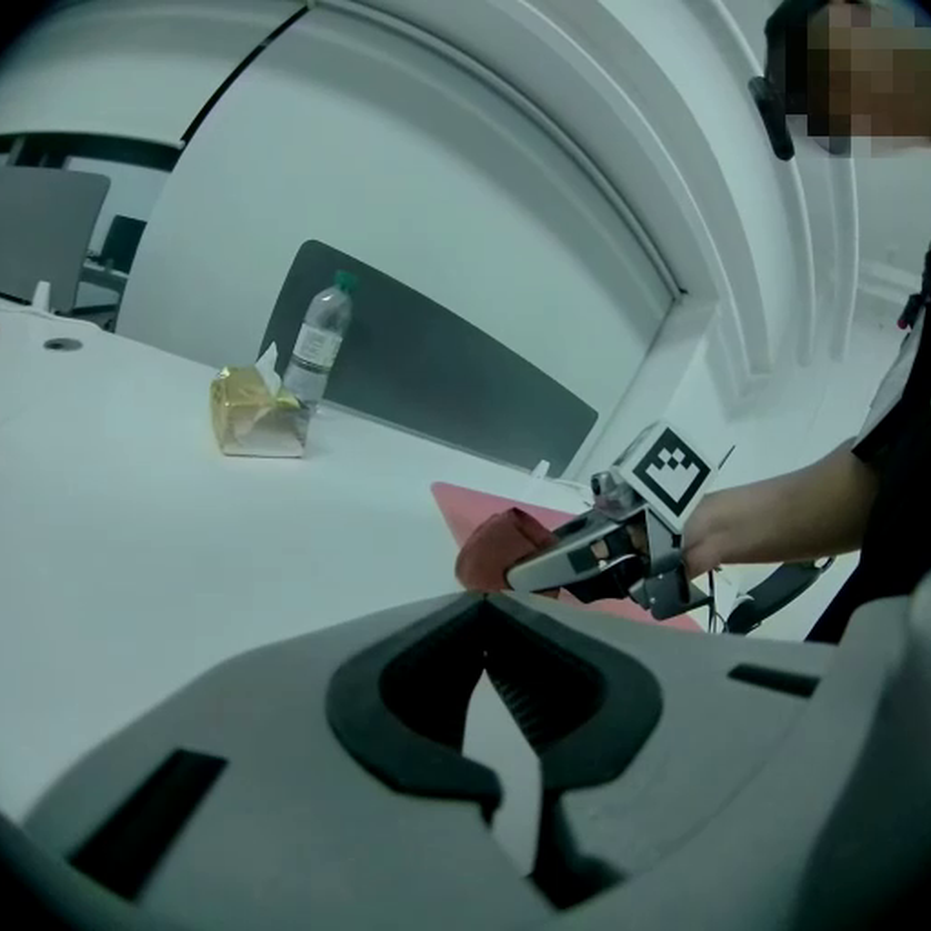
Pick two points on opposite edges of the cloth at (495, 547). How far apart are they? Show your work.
Physical size ≈ 4.6 cm
Edges: (475, 527), (514, 566)
Size in pixels = sqrt((514 - 475)^2 + (566 - 527)^2) = 55 px
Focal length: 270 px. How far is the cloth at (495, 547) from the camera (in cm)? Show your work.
Depth = focal length * physical size / size in pixels = 270 * 4.6 / 55 = 22.6 cm
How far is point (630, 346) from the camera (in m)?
1.080
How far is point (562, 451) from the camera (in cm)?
78.5
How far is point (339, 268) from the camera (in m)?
0.345
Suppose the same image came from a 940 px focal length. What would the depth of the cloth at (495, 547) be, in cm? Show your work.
Depth = focal length * physical size / size in pixels = 940 * 4.6 / 55 = 78.6 cm
